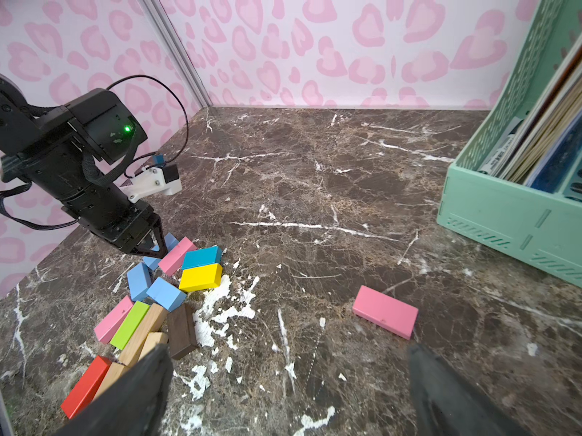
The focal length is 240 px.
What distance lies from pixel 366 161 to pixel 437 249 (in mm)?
182

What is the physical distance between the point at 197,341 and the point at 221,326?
1.38 inches

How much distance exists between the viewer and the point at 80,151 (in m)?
0.280

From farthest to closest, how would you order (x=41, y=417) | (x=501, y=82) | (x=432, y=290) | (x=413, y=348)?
1. (x=501, y=82)
2. (x=41, y=417)
3. (x=432, y=290)
4. (x=413, y=348)

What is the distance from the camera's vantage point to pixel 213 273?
358 millimetres

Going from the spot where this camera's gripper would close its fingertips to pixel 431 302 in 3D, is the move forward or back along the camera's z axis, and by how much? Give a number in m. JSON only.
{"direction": "forward", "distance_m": 0.170}

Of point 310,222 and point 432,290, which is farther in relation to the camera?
point 310,222

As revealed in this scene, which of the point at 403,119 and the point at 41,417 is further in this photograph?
the point at 403,119

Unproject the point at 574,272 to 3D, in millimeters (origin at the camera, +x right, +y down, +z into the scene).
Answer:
(263, 47, 230)

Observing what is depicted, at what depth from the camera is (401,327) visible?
0.246 meters

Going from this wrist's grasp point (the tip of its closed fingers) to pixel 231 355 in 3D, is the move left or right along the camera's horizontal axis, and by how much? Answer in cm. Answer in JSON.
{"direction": "left", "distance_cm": 7.1}

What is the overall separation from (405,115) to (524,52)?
0.667ft

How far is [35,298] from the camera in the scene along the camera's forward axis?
18.49 inches

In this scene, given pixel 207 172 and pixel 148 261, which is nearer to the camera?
pixel 148 261

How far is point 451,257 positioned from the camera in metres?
0.287

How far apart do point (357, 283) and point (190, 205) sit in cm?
36.2

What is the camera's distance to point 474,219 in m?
0.270

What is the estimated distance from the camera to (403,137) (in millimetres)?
431

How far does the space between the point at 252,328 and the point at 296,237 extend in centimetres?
13.3

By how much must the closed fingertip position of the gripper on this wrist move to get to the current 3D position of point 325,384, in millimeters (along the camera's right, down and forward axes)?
(36, 107, 154)

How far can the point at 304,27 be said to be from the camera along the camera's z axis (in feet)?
1.643

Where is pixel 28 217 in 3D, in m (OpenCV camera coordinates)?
(-0.599, -0.002, 0.549)

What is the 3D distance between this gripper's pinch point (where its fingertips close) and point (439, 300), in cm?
23.5

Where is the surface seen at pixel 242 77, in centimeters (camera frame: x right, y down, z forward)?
(-13.6, -36.3, 67.8)

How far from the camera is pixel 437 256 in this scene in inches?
11.52

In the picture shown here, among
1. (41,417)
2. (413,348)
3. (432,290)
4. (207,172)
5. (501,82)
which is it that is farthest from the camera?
(207,172)

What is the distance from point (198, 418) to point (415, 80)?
59.7 cm
